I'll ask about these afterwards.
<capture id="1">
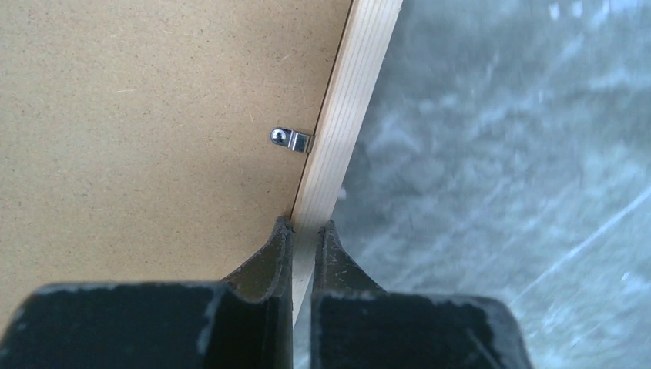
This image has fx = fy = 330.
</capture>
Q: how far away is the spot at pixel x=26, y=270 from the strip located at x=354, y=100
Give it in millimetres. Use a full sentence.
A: Between the strip located at x=354, y=100 and the spot at pixel x=26, y=270, the distance is 166 millimetres.
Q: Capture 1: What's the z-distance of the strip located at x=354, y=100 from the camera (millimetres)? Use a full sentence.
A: The camera depth at the strip located at x=354, y=100 is 125 millimetres.
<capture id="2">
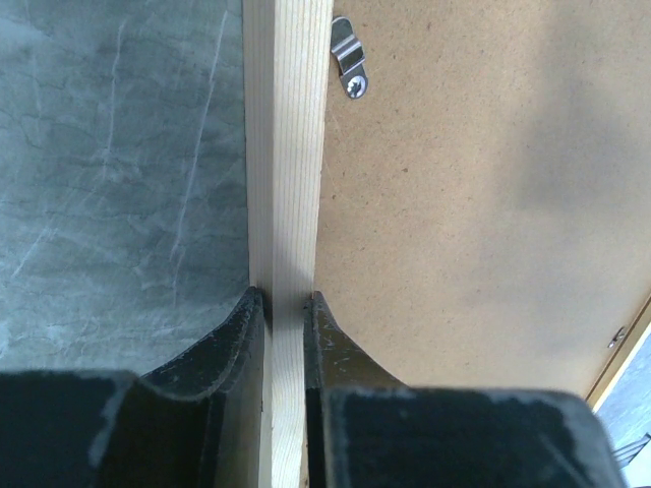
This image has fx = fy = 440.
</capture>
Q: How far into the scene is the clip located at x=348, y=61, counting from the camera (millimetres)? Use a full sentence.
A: The clip located at x=348, y=61 is at a depth of 119 millimetres.
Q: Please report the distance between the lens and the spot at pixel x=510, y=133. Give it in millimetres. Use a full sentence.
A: The z-distance from the camera to the spot at pixel x=510, y=133 is 166 millimetres.
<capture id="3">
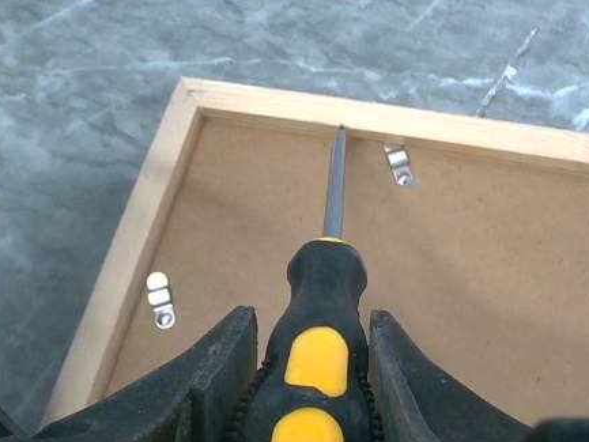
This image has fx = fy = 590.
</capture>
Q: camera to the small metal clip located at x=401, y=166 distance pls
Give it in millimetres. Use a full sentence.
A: From where the picture was taken, the small metal clip located at x=401, y=166 is about 249 millimetres away.
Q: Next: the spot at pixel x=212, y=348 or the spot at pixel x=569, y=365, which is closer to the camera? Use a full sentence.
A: Comparing the spot at pixel x=212, y=348 and the spot at pixel x=569, y=365, the smaller distance from the camera belongs to the spot at pixel x=212, y=348.
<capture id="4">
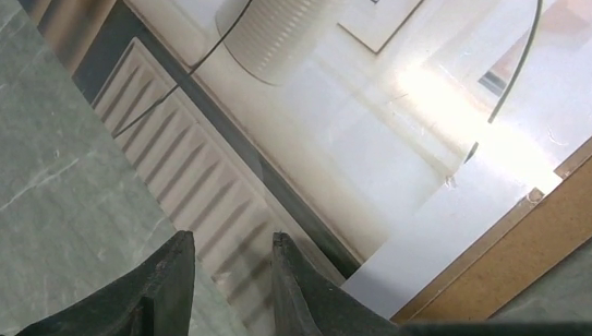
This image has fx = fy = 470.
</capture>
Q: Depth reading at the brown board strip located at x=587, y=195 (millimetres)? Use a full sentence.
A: In camera coordinates, the brown board strip located at x=587, y=195 has a depth of 116 millimetres.
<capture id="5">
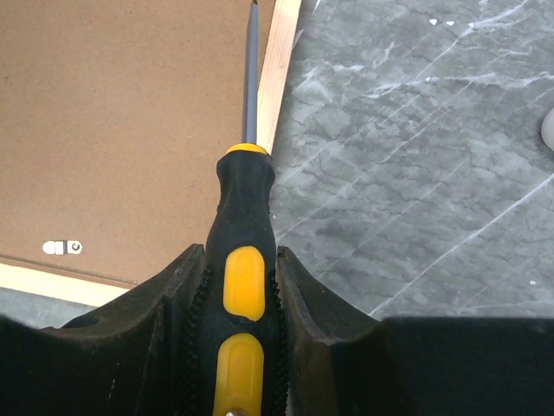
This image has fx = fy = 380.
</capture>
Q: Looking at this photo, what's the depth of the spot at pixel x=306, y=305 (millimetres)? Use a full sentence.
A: The spot at pixel x=306, y=305 appears at a camera distance of 87 millimetres.
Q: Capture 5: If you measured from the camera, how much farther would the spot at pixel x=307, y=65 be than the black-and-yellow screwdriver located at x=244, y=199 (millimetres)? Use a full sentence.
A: The camera's distance to the spot at pixel x=307, y=65 is greater than its distance to the black-and-yellow screwdriver located at x=244, y=199 by 113 millimetres.
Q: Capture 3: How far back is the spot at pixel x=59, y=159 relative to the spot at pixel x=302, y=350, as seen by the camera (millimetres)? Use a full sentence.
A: Compared with the spot at pixel x=302, y=350, the spot at pixel x=59, y=159 is farther from the lens by 182 millimetres.
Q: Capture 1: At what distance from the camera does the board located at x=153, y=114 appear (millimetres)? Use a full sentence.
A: The board located at x=153, y=114 appears at a camera distance of 132 millimetres.
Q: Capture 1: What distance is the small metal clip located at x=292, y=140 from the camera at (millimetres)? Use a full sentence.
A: The small metal clip located at x=292, y=140 has a depth from the camera of 141 millimetres.
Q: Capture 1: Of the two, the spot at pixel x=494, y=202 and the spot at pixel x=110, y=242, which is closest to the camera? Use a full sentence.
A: Weighing the spot at pixel x=494, y=202 against the spot at pixel x=110, y=242 for camera distance, the nearer is the spot at pixel x=110, y=242.
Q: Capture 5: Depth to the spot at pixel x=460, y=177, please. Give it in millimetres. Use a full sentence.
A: The estimated depth of the spot at pixel x=460, y=177 from the camera is 247 millimetres.
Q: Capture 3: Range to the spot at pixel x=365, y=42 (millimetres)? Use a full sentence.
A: Relative to the camera, the spot at pixel x=365, y=42 sits at a depth of 294 millimetres.
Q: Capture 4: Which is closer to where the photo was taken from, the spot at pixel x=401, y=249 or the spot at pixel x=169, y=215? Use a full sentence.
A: Of the spot at pixel x=169, y=215 and the spot at pixel x=401, y=249, the one nearer the lens is the spot at pixel x=401, y=249.
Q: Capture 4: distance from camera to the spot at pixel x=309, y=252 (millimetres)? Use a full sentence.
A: From the lens, the spot at pixel x=309, y=252 is about 149 millimetres away.
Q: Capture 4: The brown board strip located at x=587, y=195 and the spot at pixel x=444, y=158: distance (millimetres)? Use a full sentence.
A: The real-world distance between the brown board strip located at x=587, y=195 and the spot at pixel x=444, y=158 is approximately 33 millimetres.
